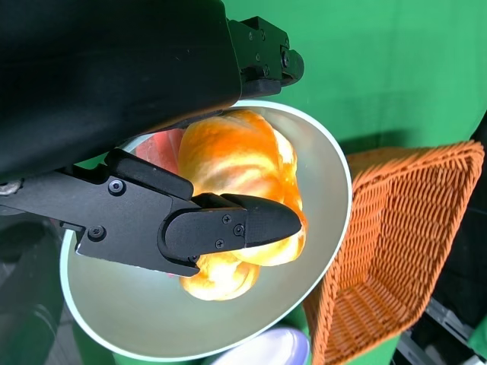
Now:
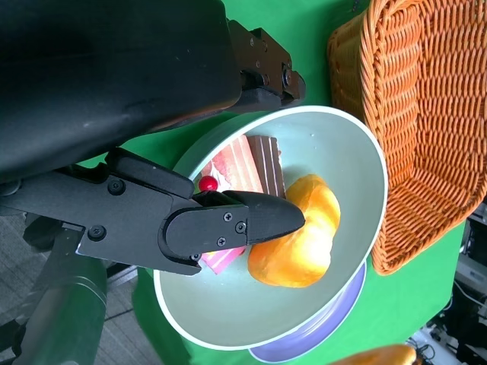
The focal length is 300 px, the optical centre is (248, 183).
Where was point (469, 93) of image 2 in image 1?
[421, 233]
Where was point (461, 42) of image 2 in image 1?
[422, 193]
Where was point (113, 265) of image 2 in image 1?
hidden
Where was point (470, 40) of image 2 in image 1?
[428, 195]
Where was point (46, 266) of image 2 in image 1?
[6, 286]
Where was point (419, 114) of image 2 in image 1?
[380, 234]
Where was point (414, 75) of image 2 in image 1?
[381, 204]
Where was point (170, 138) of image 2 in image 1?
hidden
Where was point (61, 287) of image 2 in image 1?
[16, 315]
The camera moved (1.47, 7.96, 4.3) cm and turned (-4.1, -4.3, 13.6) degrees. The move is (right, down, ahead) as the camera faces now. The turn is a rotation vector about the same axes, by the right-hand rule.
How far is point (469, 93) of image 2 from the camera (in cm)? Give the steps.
Match in image 1: (421, 233)
Lens distortion: small
Corrected for the turn = (421, 233) rotated by (4.1, 4.3, -13.6) degrees = (456, 167)
Shift in y = 167 - 93 = 74 px
Pixels from centre = 167 - 183 = -16 px
Depth = (focal length × move down - pixels from centre × move ahead) / shift = (300 × 7.96 - (-16) × 4.3) / 74 = (2388 - (-68.8)) / 74 = 2456.8 / 74 = 33.2 cm
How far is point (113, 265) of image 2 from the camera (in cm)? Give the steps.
Match in image 1: hidden, so can't triangulate
Estimated depth ≈ 100.4 cm
